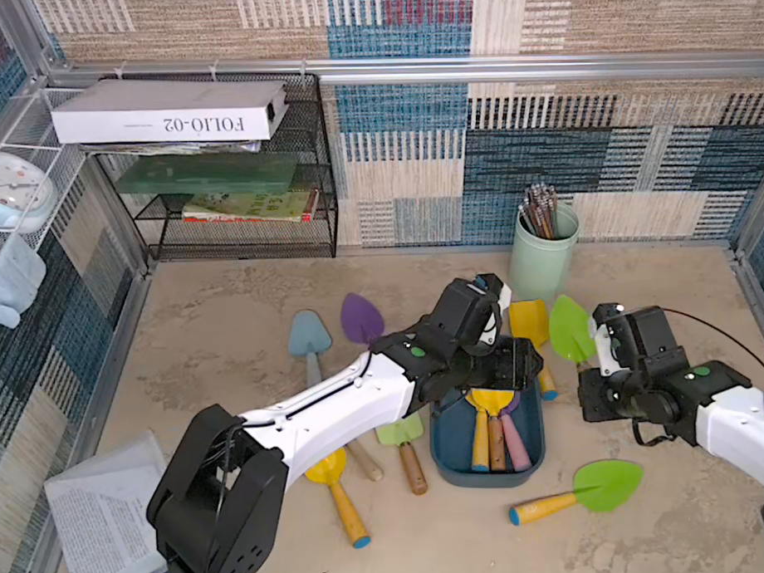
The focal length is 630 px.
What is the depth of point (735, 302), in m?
1.150
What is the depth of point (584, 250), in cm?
123.7
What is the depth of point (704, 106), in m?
1.045
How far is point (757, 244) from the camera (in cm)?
123.2
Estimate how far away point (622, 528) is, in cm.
89.7
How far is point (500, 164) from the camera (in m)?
1.128
